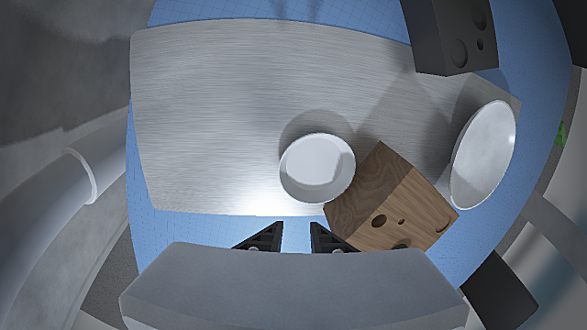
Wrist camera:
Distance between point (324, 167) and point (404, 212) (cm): 10.0 centimetres
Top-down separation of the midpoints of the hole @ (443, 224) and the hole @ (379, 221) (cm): 10.8 centimetres
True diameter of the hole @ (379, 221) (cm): 1.7 centimetres
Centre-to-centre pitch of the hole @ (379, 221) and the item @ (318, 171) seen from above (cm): 6.1 centimetres
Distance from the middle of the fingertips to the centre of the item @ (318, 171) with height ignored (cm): 3.3 centimetres
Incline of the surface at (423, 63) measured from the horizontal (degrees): 90 degrees
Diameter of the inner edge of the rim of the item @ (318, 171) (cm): 8.0 centimetres
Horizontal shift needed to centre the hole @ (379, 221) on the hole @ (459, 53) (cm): 18.6 centimetres
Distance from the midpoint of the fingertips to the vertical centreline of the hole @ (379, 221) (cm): 9.3 centimetres
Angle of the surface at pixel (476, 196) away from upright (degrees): 39 degrees
